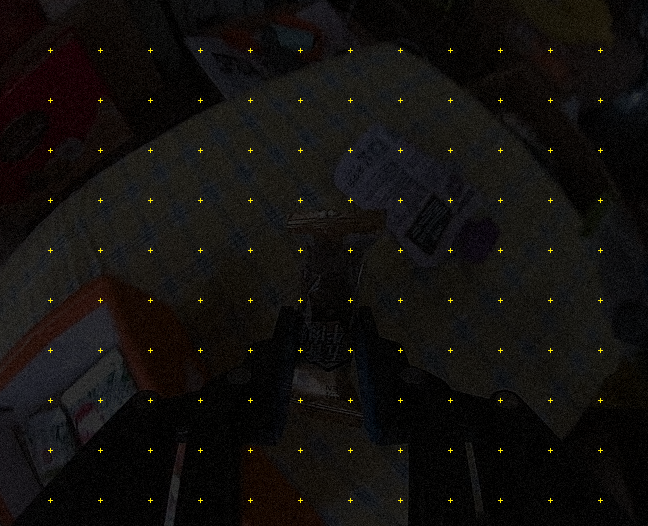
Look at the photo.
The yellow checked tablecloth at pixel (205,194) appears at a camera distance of 8.6 inches.
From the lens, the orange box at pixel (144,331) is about 4.9 inches away.
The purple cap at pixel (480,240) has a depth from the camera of 7.2 inches.
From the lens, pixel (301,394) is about 4.4 inches away.
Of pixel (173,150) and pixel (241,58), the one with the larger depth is pixel (241,58).
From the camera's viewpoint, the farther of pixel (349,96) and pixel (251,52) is pixel (251,52).
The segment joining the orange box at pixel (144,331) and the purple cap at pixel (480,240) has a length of 7.7 inches.
